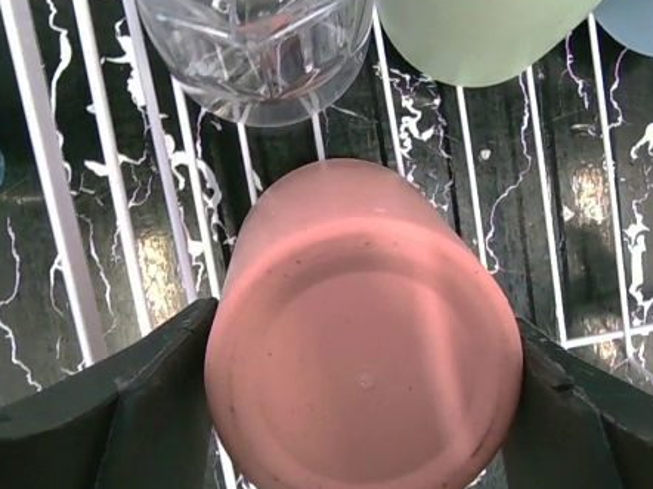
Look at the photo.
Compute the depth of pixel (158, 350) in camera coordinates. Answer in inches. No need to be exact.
4 in
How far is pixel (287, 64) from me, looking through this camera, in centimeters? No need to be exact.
16 cm
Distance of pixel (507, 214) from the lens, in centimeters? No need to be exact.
26 cm
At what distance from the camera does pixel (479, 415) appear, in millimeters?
107 mm
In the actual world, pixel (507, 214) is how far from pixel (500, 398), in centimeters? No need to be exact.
17 cm
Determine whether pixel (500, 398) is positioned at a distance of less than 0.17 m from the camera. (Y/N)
Y
